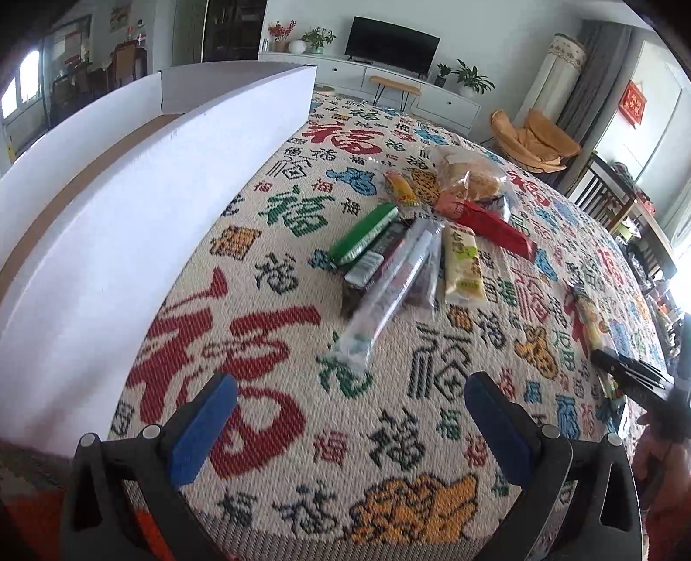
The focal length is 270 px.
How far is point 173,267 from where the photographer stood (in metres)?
0.161

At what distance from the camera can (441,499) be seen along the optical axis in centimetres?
11.4

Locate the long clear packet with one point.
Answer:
(390, 280)

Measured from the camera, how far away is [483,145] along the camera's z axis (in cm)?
185.7

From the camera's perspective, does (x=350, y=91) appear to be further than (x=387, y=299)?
Yes

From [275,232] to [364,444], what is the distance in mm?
172

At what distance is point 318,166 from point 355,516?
325mm

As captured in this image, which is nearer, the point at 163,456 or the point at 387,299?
the point at 163,456

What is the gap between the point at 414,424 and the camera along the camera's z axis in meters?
0.144

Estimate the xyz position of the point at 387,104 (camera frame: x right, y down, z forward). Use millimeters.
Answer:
(405, -1760, 2242)

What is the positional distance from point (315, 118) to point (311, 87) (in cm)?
8.2

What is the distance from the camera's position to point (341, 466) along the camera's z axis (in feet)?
0.400

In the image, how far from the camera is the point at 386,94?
2164 mm

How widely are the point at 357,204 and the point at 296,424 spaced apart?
8.14 inches

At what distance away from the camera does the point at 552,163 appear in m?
1.362

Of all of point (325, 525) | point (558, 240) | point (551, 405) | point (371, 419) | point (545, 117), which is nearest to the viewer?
point (325, 525)

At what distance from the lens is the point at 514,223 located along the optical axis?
0.324 metres

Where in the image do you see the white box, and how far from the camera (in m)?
[149,214], 0.119 m

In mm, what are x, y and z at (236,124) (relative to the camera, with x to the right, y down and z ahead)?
(-88, -128, 179)
